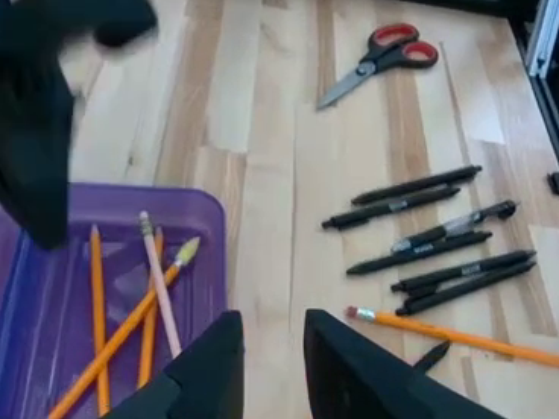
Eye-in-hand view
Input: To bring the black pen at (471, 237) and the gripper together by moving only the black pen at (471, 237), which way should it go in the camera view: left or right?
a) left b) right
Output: a)
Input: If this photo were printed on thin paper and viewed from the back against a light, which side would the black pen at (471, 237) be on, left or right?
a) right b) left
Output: b)
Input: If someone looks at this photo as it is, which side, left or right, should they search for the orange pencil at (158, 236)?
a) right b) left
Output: b)
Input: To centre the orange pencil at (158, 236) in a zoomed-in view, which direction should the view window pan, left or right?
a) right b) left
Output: b)
